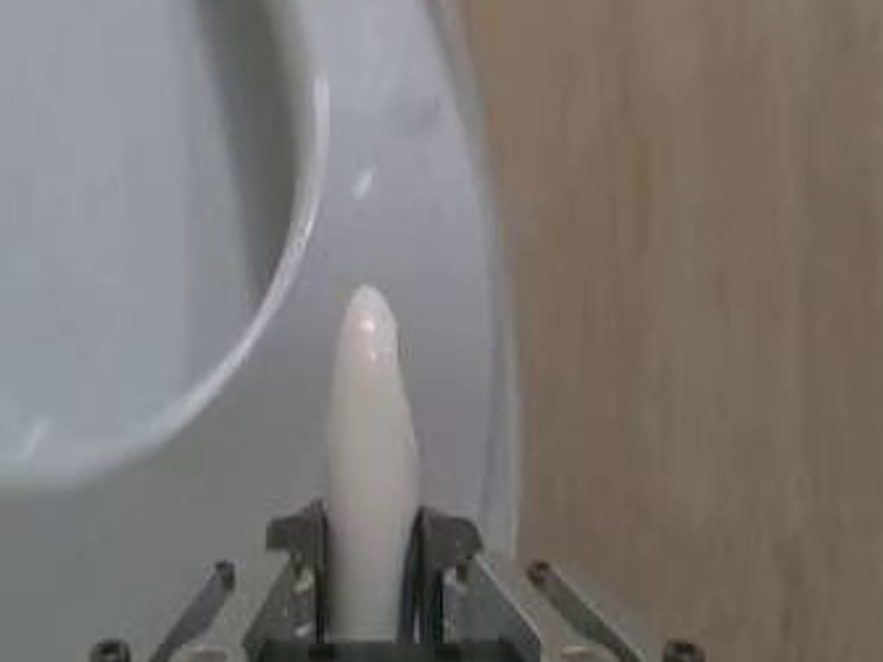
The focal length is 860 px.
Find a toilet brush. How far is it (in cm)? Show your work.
Pixel: (367, 436)
Opposite edges: (328, 462), (417, 462)
Apparent span = 417 - 328 = 89 px
Actual span ~ 2.0 cm
Depth = focal length * actual span / apparent span = 860 * 2.0 / 89 = 19.3 cm
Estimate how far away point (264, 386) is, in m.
0.265
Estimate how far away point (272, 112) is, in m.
0.334
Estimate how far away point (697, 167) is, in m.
0.637
